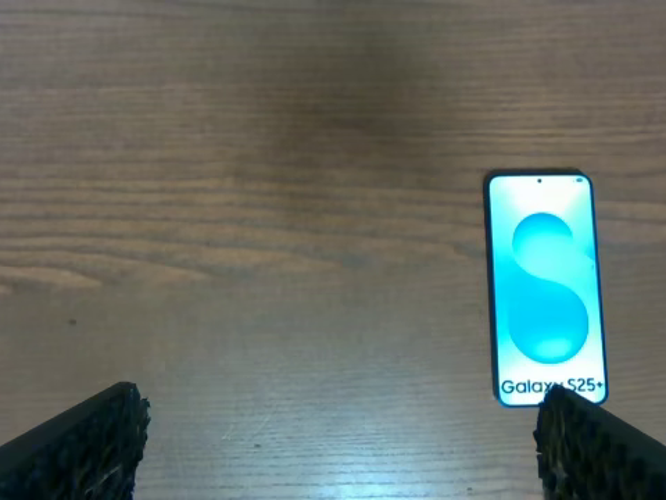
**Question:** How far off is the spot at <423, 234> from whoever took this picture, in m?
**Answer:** 0.312 m

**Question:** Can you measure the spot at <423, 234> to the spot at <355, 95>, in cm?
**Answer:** 11.1 cm

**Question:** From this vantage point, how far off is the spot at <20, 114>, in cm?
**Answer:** 31.9 cm

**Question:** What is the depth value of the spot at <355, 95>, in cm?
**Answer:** 32.3 cm

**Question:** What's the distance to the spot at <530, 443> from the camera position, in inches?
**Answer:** 11.6 in

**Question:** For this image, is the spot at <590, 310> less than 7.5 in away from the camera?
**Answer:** no

